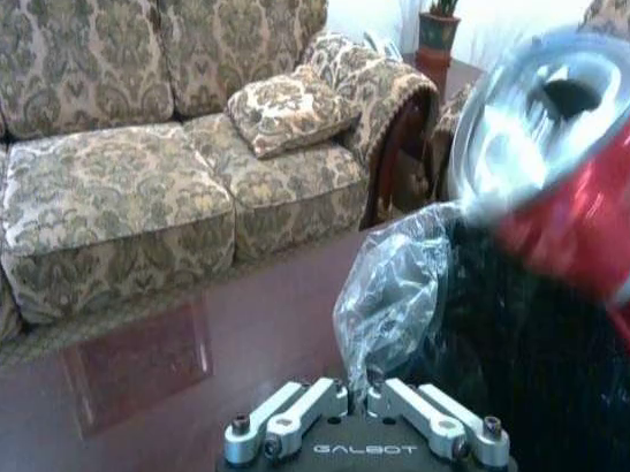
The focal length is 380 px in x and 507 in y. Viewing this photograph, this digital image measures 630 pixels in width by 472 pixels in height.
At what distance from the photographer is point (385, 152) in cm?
141.0

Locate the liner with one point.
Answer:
(393, 294)

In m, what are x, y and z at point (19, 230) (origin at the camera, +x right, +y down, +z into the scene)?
(-0.708, -0.008, 0.925)

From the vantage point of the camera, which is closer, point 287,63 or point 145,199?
point 145,199

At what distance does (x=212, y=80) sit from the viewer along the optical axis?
5.051 ft

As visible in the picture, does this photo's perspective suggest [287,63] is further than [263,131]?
Yes

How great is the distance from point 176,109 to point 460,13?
2.151 metres

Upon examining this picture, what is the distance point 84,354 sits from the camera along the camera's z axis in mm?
635

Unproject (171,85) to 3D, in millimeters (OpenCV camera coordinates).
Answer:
(-560, -439, 1492)

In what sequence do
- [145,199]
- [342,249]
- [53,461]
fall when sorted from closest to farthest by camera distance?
1. [53,461]
2. [342,249]
3. [145,199]

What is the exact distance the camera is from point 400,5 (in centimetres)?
238.5

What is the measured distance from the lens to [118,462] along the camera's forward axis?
0.511 m

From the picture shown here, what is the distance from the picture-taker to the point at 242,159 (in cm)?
129.0

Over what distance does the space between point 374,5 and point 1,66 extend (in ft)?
6.004

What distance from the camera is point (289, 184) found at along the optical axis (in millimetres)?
1233

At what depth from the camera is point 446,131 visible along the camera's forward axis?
4.356ft

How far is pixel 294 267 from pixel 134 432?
1.272 ft

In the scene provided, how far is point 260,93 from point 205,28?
0.970 ft
